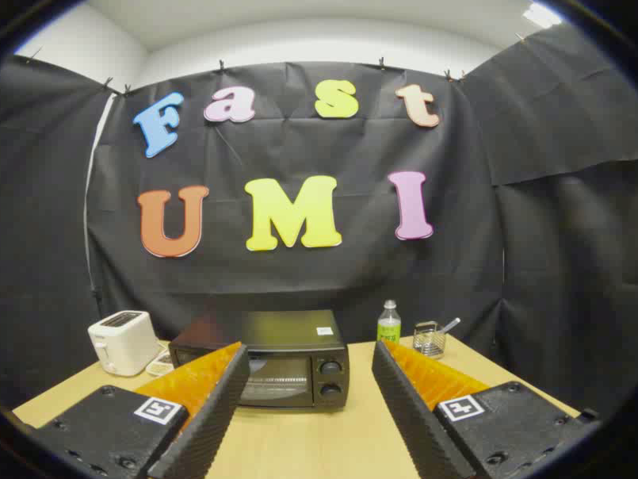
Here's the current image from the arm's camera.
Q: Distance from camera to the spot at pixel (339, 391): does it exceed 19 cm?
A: Yes
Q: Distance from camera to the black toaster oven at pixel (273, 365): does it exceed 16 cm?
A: Yes
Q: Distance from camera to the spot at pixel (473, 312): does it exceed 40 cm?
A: Yes
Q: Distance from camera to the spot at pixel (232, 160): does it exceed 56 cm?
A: Yes
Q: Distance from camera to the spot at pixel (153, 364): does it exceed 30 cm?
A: Yes
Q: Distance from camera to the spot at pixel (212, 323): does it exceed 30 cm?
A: Yes
